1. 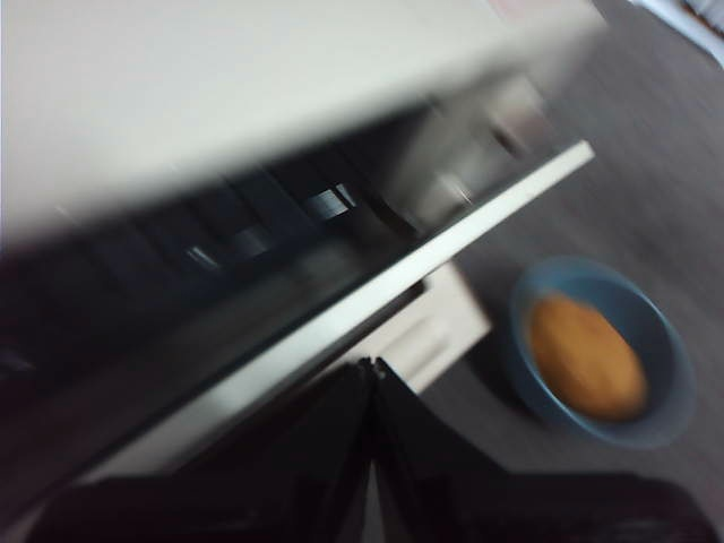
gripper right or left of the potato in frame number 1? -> left
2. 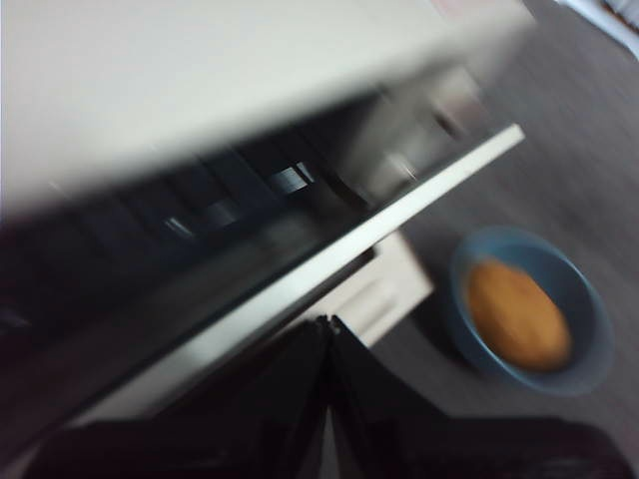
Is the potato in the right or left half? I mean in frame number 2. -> right
